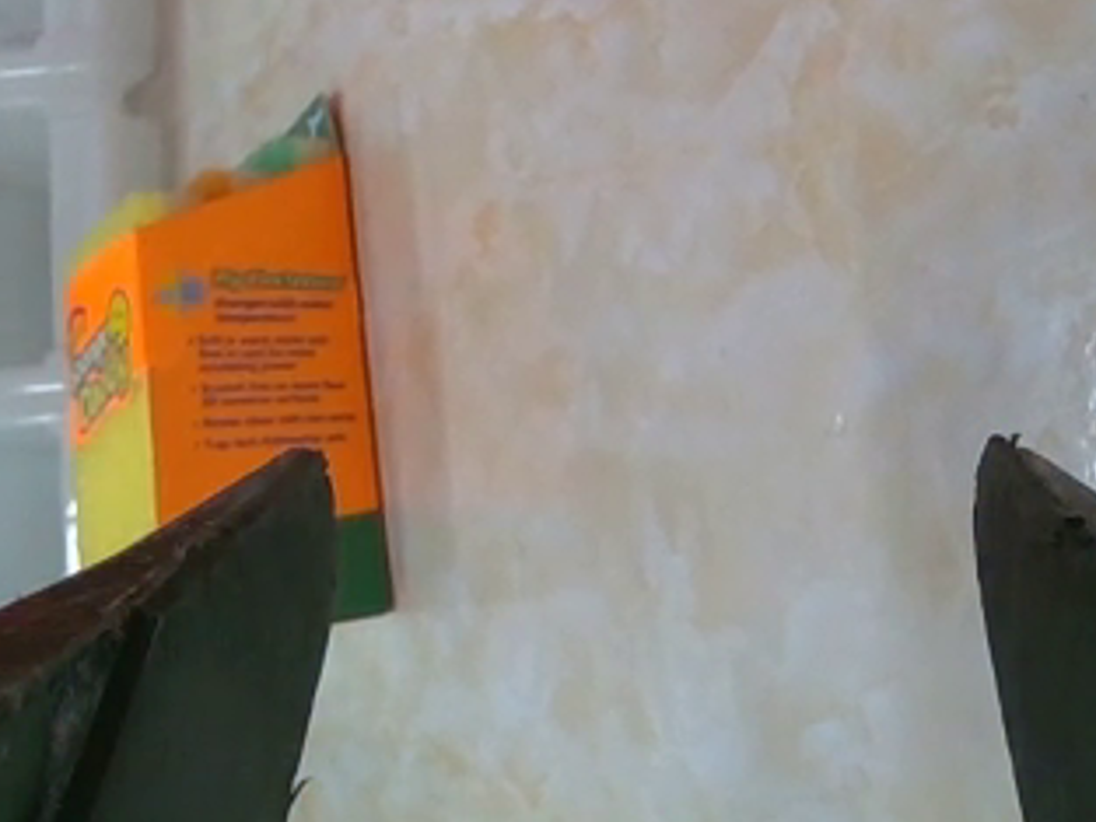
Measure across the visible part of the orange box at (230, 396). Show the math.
Physical size ~ 8.8 cm
Endpoints: (73, 414), (369, 382)
Apparent size = sqrt((369 - 73)**2 + (414 - 382)**2) = 298 px
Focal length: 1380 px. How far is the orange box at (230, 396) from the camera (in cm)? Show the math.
Depth = focal length * physical size / apparent size = 1380 * 8.8 / 298 = 40.8 cm
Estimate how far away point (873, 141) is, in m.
0.254
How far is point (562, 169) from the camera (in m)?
0.333
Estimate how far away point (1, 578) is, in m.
0.609
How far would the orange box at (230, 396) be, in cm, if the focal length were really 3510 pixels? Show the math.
Depth = focal length * physical size / apparent size = 3510 * 8.8 / 298 = 103.7 cm
